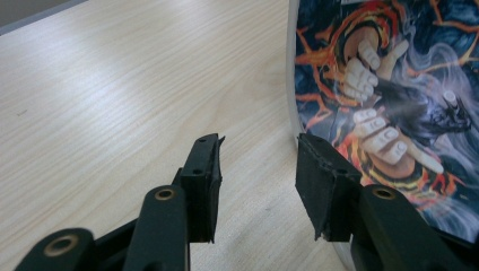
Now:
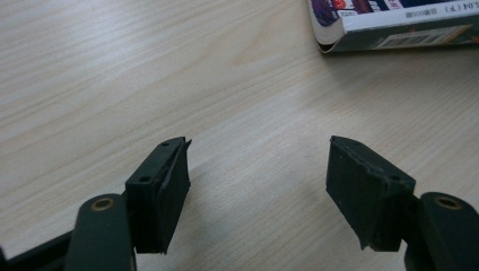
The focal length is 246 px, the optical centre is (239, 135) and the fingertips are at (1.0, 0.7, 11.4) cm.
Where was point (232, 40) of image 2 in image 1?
[196, 121]
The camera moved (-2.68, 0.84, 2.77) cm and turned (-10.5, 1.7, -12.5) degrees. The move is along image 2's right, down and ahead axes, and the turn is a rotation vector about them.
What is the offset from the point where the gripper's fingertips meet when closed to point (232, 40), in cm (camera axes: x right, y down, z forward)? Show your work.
Match in image 1: (196, 121)
Lens distortion: small
With the camera's turn undone = (196, 121) rotated by (10.5, -1.7, 12.5) degrees = (196, 65)
Parallax in x = 196 − 232 = -36 px
Pixels from centre = 196 − 239 = -43 px
Depth = (focal length × move right − pixels from centre × move ahead) / parallax = (246 × (-2.68) − (-43) × 2.77) / (-36) = (-659.28 − (-119.11)) / (-36) = -540.17 / (-36) = 15.0 cm
Right of the camera = (x − centre x) × depth / focal length = (232 − 239) × 15.0 / 246 = -0.4 cm
Down from the camera = (y − centre y) × depth / focal length = (40 − 135) × 15.0 / 246 = -5.8 cm
From the fingertips = (right, down, depth) − fingertips = (-0.4, -5.8, 15.0) − (1.0, 0.7, 11.4) = (-1.4, -6.5, 3.6) cm
If I closed now, would that point be between the fingertips? no
